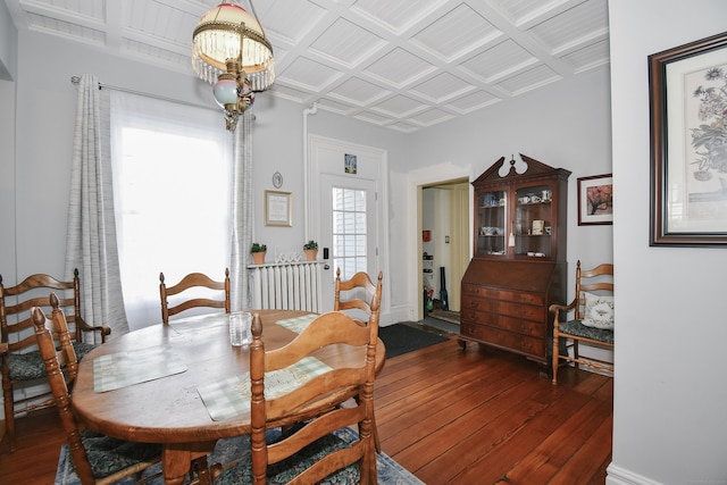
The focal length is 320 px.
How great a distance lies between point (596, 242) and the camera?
3.01m

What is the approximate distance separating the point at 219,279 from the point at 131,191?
1078 mm

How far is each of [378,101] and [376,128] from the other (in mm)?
771

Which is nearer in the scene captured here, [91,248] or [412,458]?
[412,458]

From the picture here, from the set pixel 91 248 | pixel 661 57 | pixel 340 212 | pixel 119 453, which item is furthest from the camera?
pixel 340 212

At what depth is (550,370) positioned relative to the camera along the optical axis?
2.90 metres

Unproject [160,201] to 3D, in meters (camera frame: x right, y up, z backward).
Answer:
(-1.81, 0.37, -2.82)

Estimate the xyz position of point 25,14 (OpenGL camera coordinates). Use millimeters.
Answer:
(-2331, 1575, -2176)

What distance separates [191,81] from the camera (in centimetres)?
298

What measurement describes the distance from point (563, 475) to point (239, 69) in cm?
273

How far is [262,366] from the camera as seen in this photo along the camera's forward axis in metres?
0.79

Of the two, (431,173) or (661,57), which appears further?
(431,173)

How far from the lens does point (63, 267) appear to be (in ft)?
8.14

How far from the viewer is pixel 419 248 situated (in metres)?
4.78

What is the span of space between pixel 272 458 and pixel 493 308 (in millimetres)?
2903

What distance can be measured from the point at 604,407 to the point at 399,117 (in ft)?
11.9

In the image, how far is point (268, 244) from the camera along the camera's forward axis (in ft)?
11.4

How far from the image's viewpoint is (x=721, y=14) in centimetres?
129

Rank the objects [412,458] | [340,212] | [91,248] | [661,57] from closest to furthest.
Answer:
[661,57] → [412,458] → [91,248] → [340,212]

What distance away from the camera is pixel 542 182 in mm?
3152

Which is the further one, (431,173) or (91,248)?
(431,173)

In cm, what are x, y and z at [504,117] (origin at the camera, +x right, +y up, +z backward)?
(164, 145, -365)

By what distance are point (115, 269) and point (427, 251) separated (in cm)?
458
